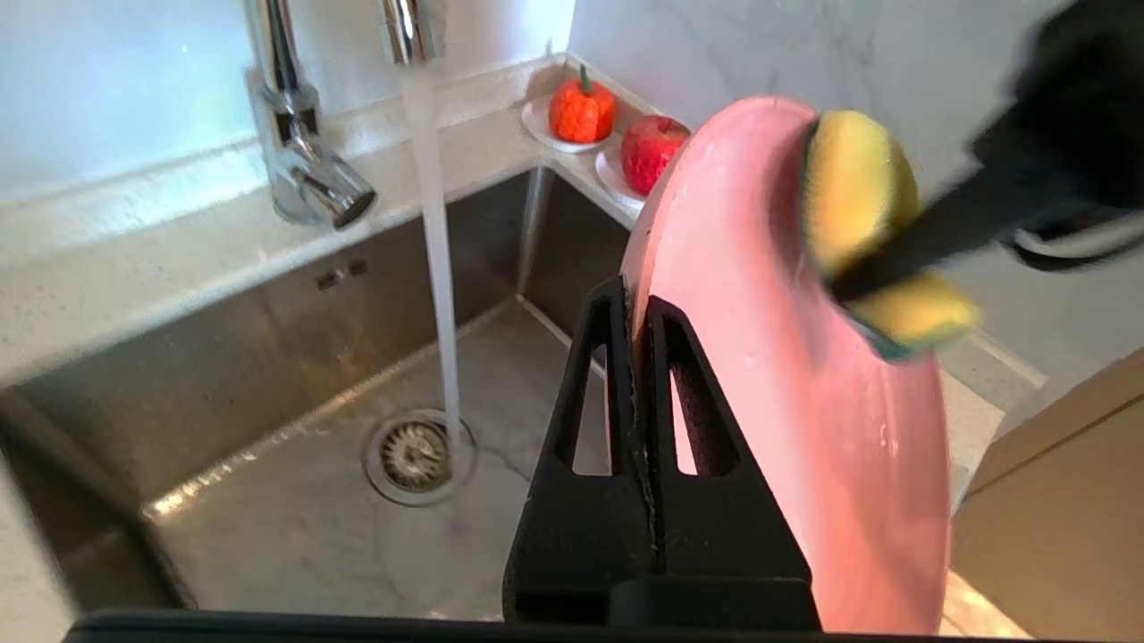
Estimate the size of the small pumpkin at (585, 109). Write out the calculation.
True span: about 7.8 cm
Edges: (558, 137), (606, 88)
Span in the image = sqrt((606 - 558)^2 + (137 - 88)^2) = 69 px
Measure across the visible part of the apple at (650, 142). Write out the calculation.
True span: about 7.5 cm
Edges: (626, 178), (668, 117)
Span in the image = sqrt((668 - 626)^2 + (178 - 117)^2) = 74 px
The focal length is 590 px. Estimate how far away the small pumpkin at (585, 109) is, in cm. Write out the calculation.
Distance = focal length * true span / span in the image = 590 * 7.8 / 69 = 66.7 cm
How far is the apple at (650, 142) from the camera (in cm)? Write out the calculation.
Distance = focal length * true span / span in the image = 590 * 7.5 / 74 = 59.8 cm
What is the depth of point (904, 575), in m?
0.207
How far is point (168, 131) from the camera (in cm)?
45.3
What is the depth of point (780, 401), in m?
0.209
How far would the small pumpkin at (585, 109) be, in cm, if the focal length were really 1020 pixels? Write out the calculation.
Distance = focal length * true span / span in the image = 1020 * 7.8 / 69 = 115.3 cm
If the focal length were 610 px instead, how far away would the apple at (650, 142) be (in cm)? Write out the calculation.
Distance = focal length * true span / span in the image = 610 * 7.5 / 74 = 61.8 cm
